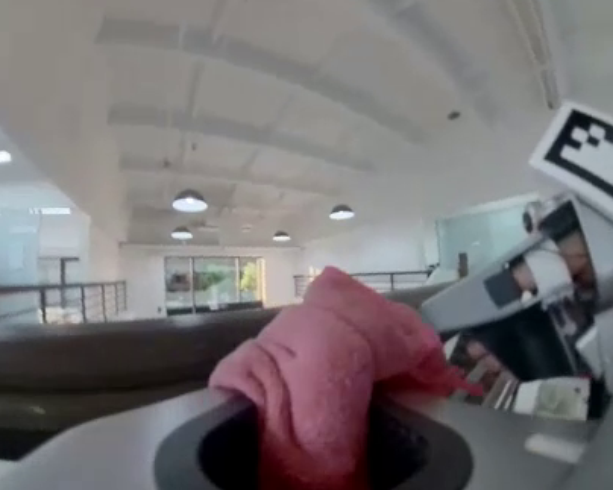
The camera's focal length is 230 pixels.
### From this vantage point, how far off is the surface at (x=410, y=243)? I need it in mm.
5170 millimeters

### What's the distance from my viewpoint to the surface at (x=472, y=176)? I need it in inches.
143.8 inches

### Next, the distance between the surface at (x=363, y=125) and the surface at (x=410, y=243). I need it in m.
2.866 meters

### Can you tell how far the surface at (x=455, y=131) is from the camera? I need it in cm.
380.1 centimeters

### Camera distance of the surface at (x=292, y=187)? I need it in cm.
589.7 centimeters

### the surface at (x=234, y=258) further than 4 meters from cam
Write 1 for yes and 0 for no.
1

